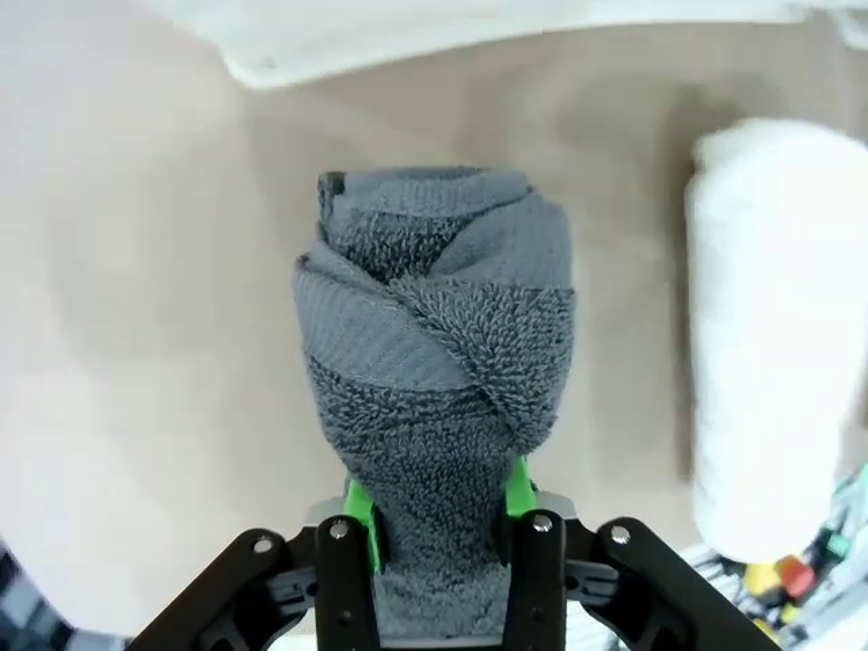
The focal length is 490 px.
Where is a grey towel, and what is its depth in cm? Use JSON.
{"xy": [436, 294], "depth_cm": 9.6}
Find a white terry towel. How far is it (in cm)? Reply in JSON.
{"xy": [779, 186], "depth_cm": 13.9}
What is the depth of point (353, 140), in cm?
18.4
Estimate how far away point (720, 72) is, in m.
0.180
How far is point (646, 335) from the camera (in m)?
0.224
